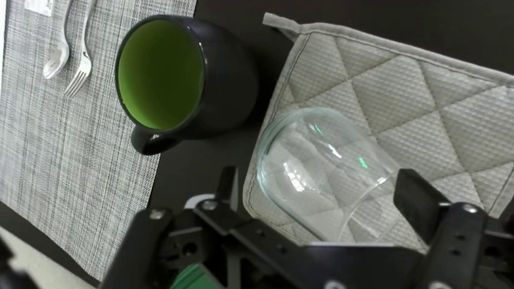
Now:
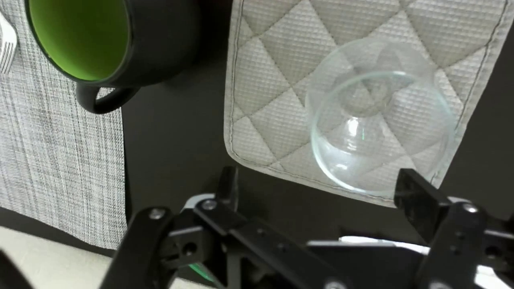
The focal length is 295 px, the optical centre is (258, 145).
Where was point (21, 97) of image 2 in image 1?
[75, 119]
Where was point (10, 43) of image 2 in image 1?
[83, 73]
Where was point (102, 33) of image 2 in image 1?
[170, 86]
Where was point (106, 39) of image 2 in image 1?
[172, 93]
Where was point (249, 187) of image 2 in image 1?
hidden
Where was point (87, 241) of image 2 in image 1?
[87, 270]
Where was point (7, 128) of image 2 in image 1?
[53, 143]
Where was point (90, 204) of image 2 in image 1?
[102, 233]
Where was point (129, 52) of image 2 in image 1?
[194, 113]
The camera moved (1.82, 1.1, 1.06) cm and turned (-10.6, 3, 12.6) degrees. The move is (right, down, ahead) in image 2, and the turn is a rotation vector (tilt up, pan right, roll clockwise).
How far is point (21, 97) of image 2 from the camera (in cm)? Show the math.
Same point in image 1: (75, 119)
Lens distortion: small
Corrected for the turn = (75, 119) rotated by (10.6, -3, -12.6) degrees = (41, 106)
Shift in x = 41 - 21 = 20 px
Pixels from centre = 41 - 258 = -217 px
Depth = (focal length × move right - pixels from centre × move ahead) / shift = (295 × 1.82 - (-217) × 1.06) / 20 = (536.9 - (-230.02)) / 20 = 766.92 / 20 = 38.3 cm
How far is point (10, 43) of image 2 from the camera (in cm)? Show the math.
Same point in image 1: (83, 73)
Lens distortion: small
Corrected for the turn = (83, 73) rotated by (10.6, -3, -12.6) degrees = (32, 55)
Shift in x = 32 - 10 = 22 px
Pixels from centre = 32 - 258 = -226 px
Depth = (focal length × move right - pixels from centre × move ahead) / shift = (295 × 1.82 - (-226) × 1.06) / 22 = (536.9 - (-239.56)) / 22 = 776.46 / 22 = 35.3 cm
